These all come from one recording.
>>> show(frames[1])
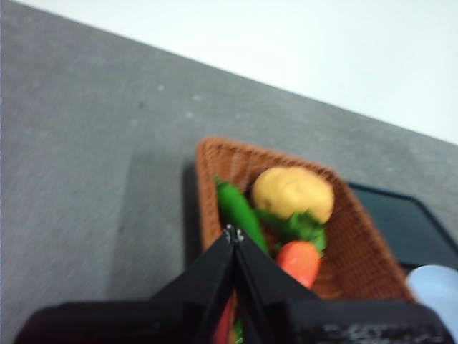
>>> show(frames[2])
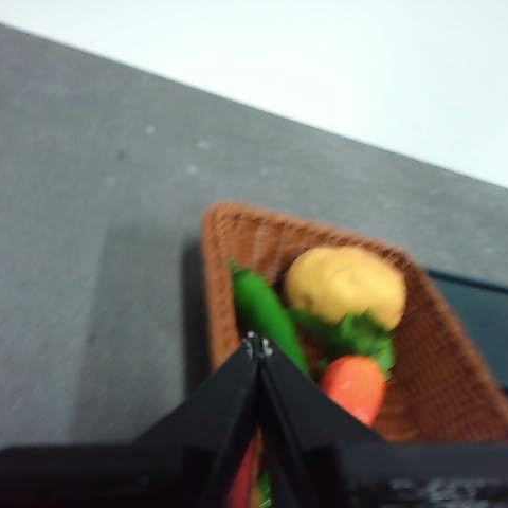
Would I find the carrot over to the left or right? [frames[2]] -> right
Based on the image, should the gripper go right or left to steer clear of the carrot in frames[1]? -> left
